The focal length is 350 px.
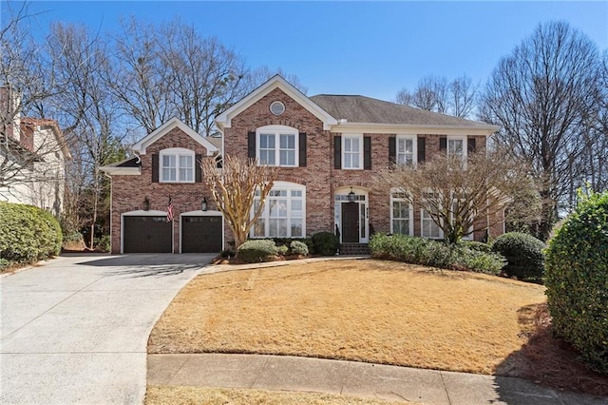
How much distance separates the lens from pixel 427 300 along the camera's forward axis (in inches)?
301

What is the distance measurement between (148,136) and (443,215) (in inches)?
558

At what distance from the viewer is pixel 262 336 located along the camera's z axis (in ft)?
18.8

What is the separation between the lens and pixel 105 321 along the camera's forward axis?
646 cm

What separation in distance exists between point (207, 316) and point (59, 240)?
11975 mm

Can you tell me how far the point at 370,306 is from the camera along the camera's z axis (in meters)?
7.17

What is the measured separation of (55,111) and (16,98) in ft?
6.19

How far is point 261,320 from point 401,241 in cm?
817

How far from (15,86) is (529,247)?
52.9ft

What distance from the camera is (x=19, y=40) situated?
26.3 ft

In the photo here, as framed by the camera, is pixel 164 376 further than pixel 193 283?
No

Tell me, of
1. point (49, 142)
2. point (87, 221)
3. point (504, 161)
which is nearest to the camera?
point (49, 142)

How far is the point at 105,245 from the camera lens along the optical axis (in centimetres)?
2214

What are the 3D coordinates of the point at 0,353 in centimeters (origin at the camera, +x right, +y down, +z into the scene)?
(-450, 223, 518)

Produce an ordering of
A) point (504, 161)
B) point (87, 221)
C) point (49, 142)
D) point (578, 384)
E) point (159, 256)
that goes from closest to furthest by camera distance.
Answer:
point (578, 384), point (49, 142), point (504, 161), point (159, 256), point (87, 221)

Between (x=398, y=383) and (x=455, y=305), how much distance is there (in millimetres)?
3564

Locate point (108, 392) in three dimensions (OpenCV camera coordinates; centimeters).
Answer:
(-228, 221, 408)

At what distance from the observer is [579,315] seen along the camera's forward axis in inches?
185

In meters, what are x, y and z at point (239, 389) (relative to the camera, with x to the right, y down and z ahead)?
(-0.76, 2.20, 4.12)

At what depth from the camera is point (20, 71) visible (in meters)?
7.82

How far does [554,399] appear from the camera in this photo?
408 cm

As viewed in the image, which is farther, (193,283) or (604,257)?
(193,283)

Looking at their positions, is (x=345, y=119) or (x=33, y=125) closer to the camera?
(x=33, y=125)
